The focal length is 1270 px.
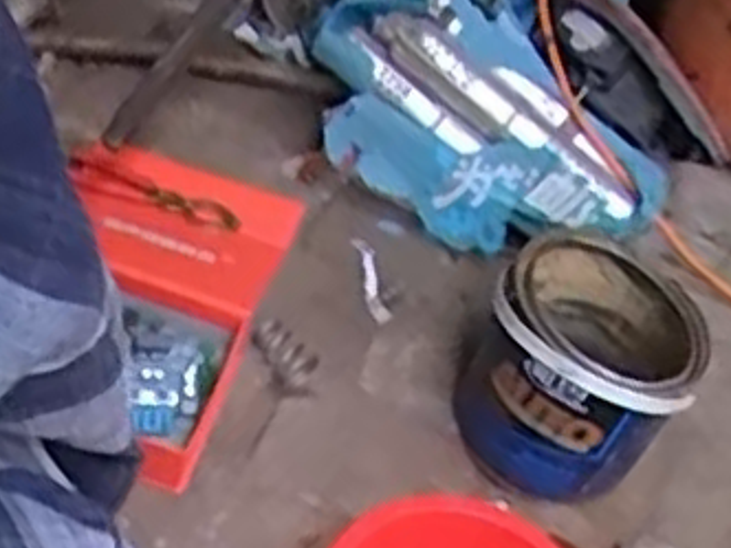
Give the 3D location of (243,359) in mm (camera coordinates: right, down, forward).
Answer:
(-102, 72, 1054)

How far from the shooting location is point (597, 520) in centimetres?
102.5

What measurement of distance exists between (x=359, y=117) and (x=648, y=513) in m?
0.439

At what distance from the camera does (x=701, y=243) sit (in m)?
1.266

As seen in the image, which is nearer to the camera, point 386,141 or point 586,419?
point 586,419

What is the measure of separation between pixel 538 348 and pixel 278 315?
265mm

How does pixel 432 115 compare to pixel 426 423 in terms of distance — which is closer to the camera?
pixel 426 423

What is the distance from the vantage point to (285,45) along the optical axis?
137.5cm

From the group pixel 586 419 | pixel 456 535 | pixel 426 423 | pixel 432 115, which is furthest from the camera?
pixel 432 115

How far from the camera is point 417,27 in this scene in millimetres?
1189

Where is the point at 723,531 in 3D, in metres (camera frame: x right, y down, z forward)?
(0.286, 0.206, 1.041)

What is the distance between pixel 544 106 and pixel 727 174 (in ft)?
0.807

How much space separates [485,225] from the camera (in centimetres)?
117.8

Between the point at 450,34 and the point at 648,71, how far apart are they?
0.611 feet

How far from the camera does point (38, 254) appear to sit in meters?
0.285

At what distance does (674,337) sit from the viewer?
102.6cm

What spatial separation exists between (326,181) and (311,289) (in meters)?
0.135

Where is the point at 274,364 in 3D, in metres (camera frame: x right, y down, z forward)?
(-0.077, 0.076, 1.071)

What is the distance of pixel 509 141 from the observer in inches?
45.99

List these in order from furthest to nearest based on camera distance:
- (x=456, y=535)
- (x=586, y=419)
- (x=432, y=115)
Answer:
(x=432, y=115)
(x=586, y=419)
(x=456, y=535)

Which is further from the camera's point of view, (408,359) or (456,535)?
(408,359)

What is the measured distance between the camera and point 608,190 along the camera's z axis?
1.175 metres

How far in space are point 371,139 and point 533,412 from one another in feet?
1.105
